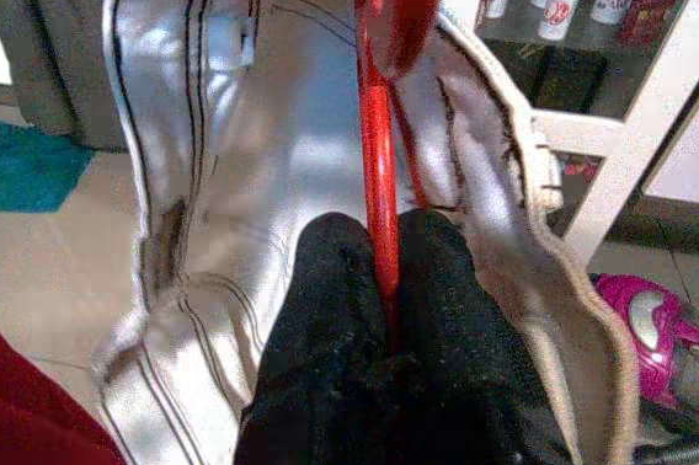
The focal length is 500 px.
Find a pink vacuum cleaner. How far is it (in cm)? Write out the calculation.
Position in the image: (689, 363)
Opposite edges: (658, 284), (697, 463)
Size in the image = √((697 - 658)² + (463 - 284)²) = 183 px
Actual size ≈ 27.9 cm
Distance from the camera = focal length × actual size / size in the image = 500 × 27.9 / 183 = 76.2 cm
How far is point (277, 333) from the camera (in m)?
0.065
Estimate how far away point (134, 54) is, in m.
0.147
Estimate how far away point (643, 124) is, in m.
0.704
